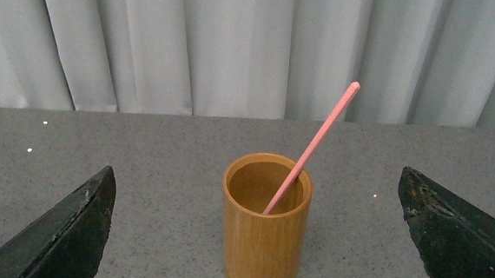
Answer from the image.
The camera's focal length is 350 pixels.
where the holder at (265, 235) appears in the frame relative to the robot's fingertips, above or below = below
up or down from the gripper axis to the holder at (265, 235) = down
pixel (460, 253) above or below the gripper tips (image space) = below
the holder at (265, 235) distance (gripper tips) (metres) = 0.218
